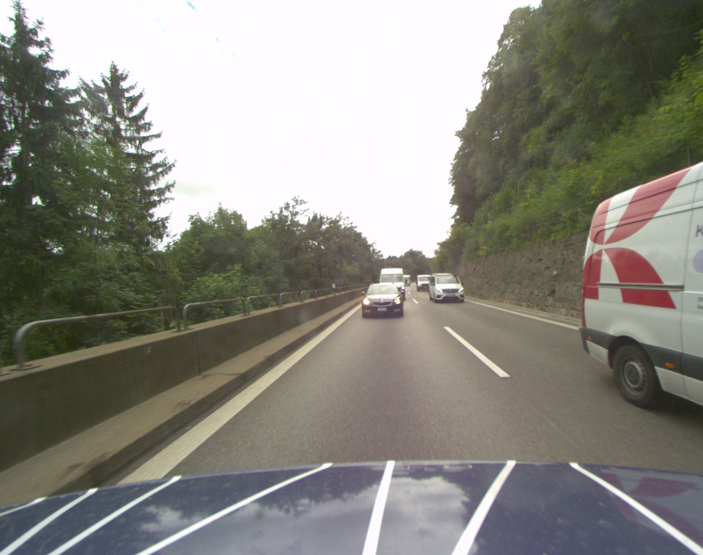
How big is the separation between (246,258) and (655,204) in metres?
21.3

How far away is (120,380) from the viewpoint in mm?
4308

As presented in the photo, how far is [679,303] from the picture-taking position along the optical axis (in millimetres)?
2977

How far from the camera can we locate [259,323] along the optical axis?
851 cm

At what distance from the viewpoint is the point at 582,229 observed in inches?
191

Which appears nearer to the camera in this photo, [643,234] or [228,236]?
[643,234]

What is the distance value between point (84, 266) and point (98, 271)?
9.72 feet

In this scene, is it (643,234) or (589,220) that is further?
(589,220)

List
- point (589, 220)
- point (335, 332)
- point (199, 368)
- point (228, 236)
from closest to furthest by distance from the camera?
point (589, 220)
point (199, 368)
point (335, 332)
point (228, 236)

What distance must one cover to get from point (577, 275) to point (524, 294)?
12744mm

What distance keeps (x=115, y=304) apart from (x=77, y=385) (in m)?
12.4

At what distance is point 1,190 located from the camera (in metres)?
11.9

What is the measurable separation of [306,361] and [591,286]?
5604 mm

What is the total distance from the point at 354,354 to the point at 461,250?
32.4 m

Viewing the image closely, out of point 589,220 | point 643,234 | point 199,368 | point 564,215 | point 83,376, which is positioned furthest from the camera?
point 564,215

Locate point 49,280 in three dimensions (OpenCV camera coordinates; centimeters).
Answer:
(-1053, 13, 1395)

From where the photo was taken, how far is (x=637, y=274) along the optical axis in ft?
11.8

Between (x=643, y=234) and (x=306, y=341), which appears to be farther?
(x=306, y=341)

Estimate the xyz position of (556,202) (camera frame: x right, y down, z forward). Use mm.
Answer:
(8852, -3231, 14430)

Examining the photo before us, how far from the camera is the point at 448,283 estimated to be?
24.4 metres

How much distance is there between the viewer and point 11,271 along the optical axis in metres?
11.1

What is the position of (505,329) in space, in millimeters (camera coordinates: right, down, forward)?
(4784, 1618, 10484)

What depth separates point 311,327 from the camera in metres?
12.3
